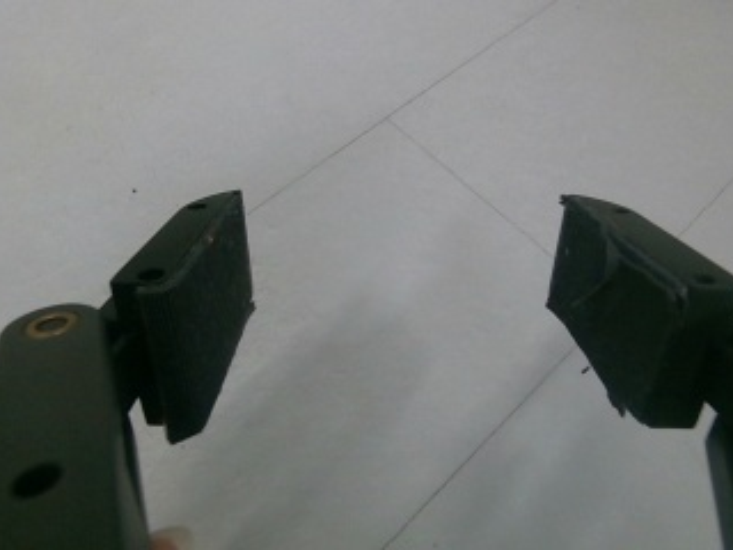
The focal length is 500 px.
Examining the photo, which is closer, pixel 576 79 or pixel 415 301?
pixel 415 301

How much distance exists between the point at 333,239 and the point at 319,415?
5.3 centimetres

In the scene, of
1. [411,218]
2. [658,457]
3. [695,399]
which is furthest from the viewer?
[411,218]

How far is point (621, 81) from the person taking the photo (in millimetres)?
184

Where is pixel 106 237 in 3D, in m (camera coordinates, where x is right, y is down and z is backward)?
(-0.077, -0.011, -0.146)

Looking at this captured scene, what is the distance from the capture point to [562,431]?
0.129 m

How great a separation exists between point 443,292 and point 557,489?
59 millimetres

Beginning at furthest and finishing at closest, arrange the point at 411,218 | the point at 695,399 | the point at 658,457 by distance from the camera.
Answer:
the point at 411,218 > the point at 658,457 > the point at 695,399

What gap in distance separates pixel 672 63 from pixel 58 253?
22.6 centimetres

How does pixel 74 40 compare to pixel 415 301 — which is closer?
pixel 415 301

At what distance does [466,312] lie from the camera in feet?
0.469

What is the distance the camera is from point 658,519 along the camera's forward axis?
0.121 m

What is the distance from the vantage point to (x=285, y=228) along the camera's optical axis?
153mm

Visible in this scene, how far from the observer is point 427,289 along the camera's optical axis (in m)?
0.146

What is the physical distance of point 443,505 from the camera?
0.401 ft

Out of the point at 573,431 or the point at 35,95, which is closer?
the point at 573,431

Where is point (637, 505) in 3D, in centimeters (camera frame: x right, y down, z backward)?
(6.7, 5.7, -12.2)

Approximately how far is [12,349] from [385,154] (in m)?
0.123

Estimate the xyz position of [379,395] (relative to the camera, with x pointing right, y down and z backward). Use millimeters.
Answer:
(3, 32, -133)

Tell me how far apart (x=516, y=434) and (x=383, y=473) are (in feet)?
0.118

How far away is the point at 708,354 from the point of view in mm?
75

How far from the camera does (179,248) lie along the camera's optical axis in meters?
0.084

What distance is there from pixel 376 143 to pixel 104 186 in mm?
88
